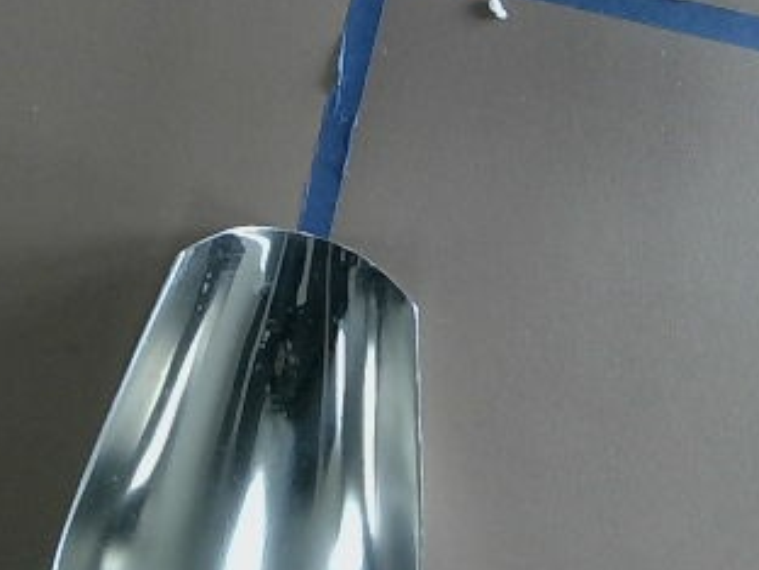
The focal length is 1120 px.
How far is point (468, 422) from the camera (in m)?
0.339
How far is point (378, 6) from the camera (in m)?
0.341
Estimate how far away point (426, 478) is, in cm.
33.9
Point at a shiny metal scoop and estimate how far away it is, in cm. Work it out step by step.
Position in the image: (237, 556)
Edges: (91, 459), (416, 568)
Apparent size = sqrt((416 - 91)^2 + (568 - 459)^2) = 343 px
Physical size ≈ 9.6 cm
Distance = focal length * physical size / apparent size = 1120 * 9.6 / 343 = 31.3 cm
